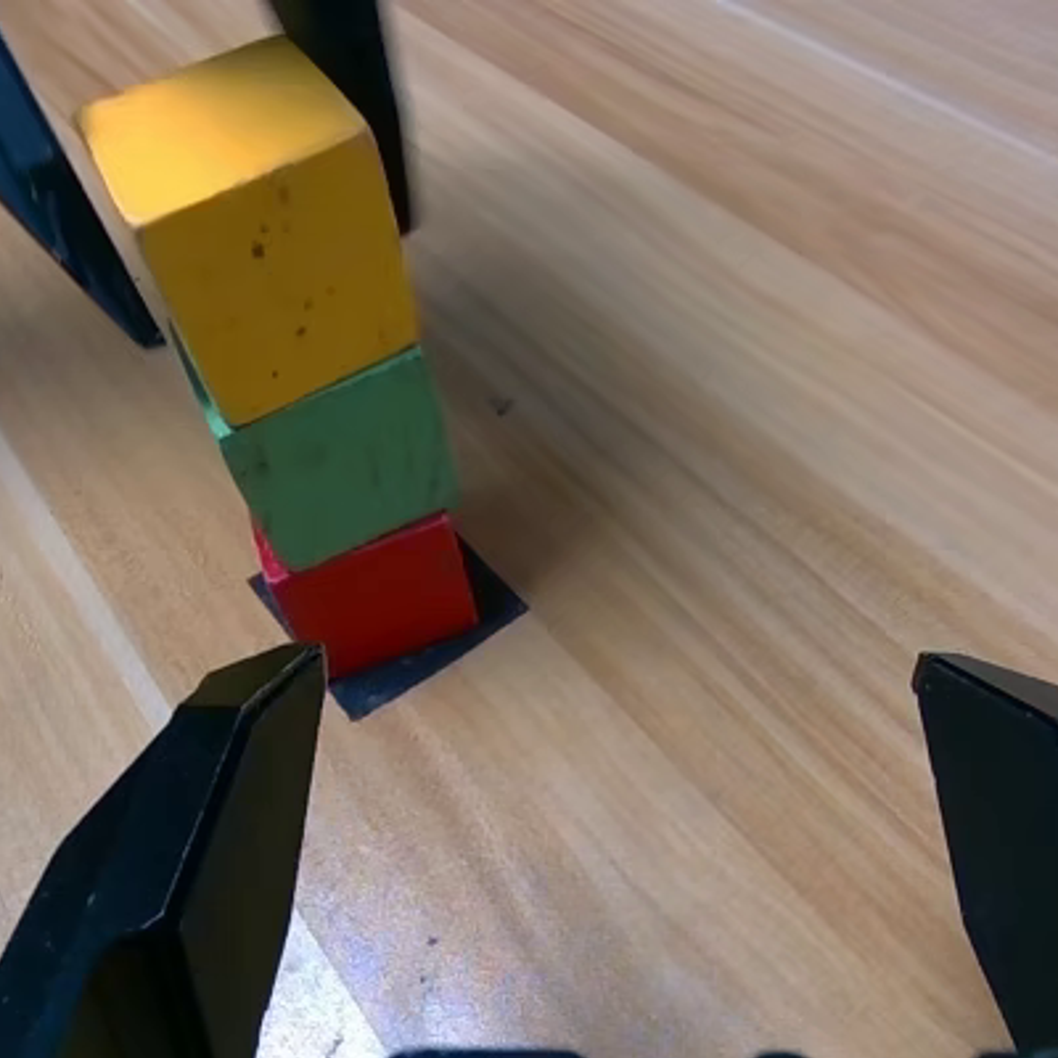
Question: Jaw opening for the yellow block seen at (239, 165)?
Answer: 3.8 centimetres

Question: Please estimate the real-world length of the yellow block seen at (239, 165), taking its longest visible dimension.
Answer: 5.6 centimetres

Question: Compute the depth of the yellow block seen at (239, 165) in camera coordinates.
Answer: 15.6 centimetres

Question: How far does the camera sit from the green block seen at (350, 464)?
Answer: 19.8 centimetres

